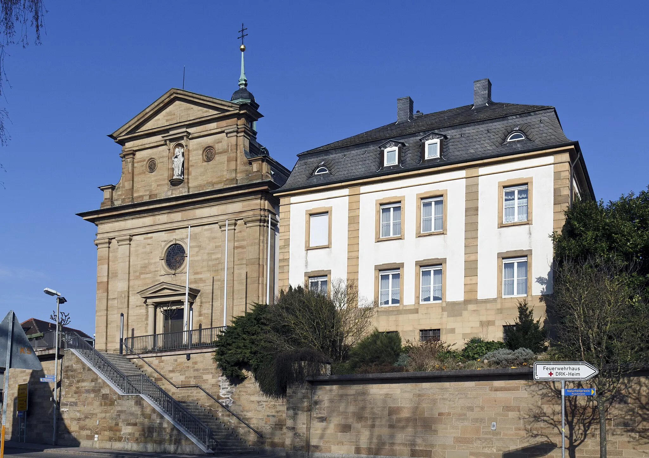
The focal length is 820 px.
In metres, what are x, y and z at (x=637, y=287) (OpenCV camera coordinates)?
(10.13, 1.91, 26.48)

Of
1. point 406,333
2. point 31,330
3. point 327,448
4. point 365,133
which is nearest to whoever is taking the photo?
point 327,448

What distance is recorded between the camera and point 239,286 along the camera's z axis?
3925 cm

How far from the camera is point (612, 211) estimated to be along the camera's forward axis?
2822cm

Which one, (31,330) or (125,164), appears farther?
(31,330)

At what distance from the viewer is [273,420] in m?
31.1

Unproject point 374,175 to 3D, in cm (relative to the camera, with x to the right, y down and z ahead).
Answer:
(211, -225, 3438)

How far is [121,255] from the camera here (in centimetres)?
4350

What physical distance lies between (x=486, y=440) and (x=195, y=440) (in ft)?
35.6

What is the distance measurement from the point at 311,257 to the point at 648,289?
14225 mm

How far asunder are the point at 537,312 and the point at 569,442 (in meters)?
7.54

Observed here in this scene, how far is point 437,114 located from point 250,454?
18287 millimetres

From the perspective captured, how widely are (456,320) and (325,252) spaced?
263 inches

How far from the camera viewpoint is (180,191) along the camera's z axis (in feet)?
139

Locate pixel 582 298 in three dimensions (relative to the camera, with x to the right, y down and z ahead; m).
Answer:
(7.62, 2.05, 24.08)

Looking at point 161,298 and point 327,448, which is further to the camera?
point 161,298

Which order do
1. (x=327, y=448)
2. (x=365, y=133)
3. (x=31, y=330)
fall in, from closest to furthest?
(x=327, y=448)
(x=365, y=133)
(x=31, y=330)

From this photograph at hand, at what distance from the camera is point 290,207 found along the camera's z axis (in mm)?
36438

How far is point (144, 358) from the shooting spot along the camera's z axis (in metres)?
36.8

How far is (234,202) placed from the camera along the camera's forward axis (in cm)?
4047

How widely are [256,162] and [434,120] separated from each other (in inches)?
358

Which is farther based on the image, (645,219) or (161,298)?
(161,298)

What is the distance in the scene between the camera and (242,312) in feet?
127
